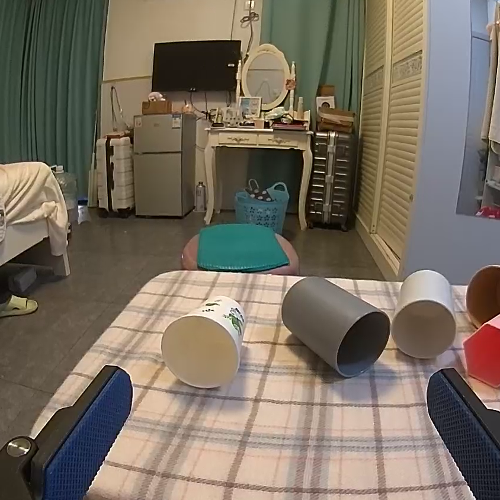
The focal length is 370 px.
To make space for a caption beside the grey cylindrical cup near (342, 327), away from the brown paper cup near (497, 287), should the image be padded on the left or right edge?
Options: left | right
left

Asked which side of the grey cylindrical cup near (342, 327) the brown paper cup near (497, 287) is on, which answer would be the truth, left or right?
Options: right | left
right

